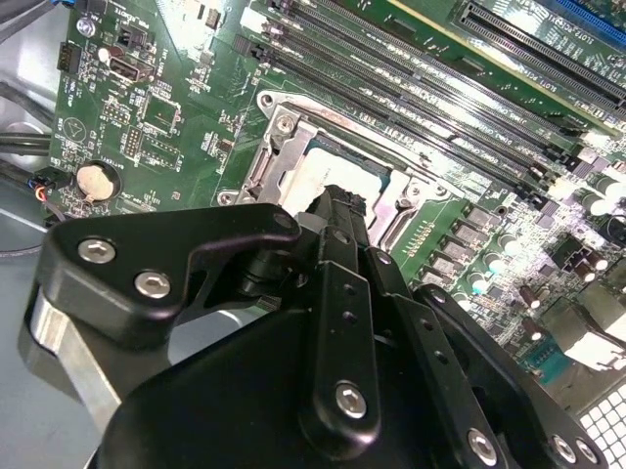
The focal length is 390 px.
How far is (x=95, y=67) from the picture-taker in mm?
182

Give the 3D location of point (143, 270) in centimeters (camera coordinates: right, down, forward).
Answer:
(-3.1, 0.7, 7.1)

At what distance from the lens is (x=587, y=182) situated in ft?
0.590

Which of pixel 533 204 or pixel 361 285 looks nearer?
pixel 361 285

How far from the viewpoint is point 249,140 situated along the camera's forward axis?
7.45 inches

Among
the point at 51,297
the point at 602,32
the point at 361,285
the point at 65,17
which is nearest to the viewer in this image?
the point at 51,297

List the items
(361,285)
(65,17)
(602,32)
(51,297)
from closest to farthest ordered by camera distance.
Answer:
(51,297) < (361,285) < (602,32) < (65,17)

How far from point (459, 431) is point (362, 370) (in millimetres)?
19

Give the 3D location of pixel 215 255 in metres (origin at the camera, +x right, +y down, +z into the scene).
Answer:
(-0.022, 0.005, 0.089)

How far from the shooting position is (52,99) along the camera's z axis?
20.7cm

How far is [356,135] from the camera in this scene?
0.180 metres

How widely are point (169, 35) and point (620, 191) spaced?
0.703 feet

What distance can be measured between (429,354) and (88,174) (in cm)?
19.3

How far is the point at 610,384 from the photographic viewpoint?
0.620 ft

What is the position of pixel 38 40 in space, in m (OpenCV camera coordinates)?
(-0.137, -0.097, 0.193)

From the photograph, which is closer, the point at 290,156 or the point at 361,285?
the point at 361,285

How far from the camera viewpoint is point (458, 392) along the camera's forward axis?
7.5 centimetres

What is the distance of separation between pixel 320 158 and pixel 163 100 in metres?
0.081

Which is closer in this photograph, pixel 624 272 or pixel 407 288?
pixel 407 288

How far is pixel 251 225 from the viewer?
10.0 centimetres

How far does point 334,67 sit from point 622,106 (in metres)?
0.119

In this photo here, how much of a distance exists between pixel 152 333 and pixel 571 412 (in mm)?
225

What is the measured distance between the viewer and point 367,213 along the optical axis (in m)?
0.192
